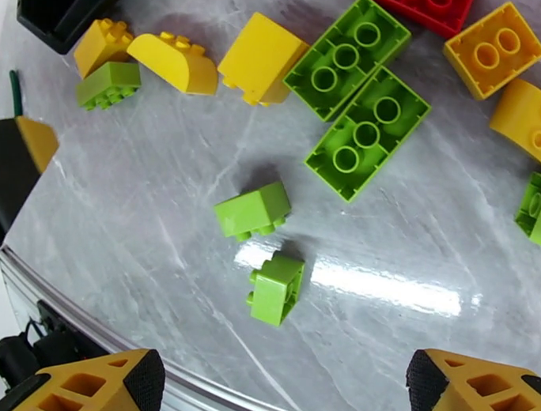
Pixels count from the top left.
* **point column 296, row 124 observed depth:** 7.4 in
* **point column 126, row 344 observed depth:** 12.9 in
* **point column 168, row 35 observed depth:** 7.1 in
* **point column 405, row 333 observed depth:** 7.5 in
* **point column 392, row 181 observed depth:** 6.8 in
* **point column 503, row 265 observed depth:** 6.1 in
